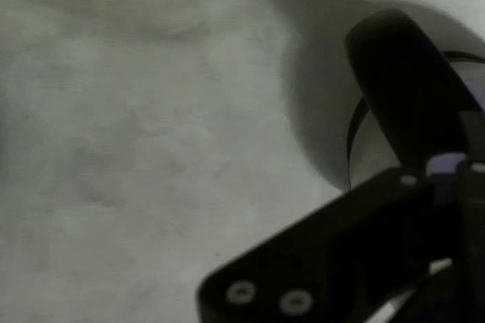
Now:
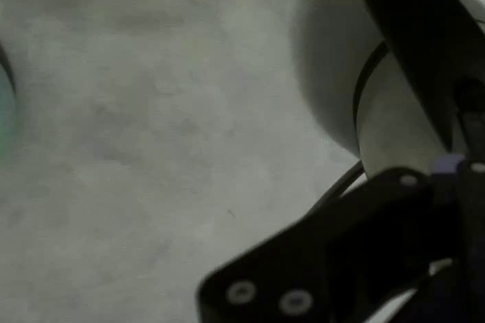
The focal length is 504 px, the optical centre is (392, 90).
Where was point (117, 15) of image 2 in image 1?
[100, 53]
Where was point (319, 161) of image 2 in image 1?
[310, 202]
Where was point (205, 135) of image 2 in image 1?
[192, 175]
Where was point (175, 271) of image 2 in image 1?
[161, 316]
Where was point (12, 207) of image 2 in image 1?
out of view
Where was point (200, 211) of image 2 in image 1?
[187, 254]
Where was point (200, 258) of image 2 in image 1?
[187, 303]
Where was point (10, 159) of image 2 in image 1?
out of view
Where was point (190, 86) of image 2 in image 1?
[176, 125]
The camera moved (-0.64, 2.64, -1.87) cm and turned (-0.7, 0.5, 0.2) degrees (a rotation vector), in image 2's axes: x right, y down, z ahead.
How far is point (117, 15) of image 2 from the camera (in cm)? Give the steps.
Same point in image 1: (100, 53)
Lens distortion: small
Corrected for the turn = (100, 53) rotated by (0.7, -0.5, -0.2) degrees = (94, 48)
Disparity in y = 48 - 15 = 33 px
Pixels from centre = 48 - 90 = -42 px
Depth = (focal length · move down - pixels from centre · move ahead) / disparity = (504 · 2.64 - (-42) · (-1.87)) / 33 = (1330.56 - 78.54) / 33 = 1252.02 / 33 = 37.9 cm
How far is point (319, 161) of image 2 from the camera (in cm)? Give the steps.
Same point in image 1: (310, 202)
Lens distortion: small
Corrected for the turn = (310, 202) rotated by (0.7, -0.5, -0.2) degrees = (306, 196)
Disparity in y = 196 - 161 = 35 px
Pixels from centre = 196 - 90 = 106 px
Depth = (focal length · move down - pixels from centre · move ahead) / disparity = (504 · 2.64 - 106 · (-1.87)) / 35 = (1330.56 - (-198.22)) / 35 = 1528.78 / 35 = 43.7 cm
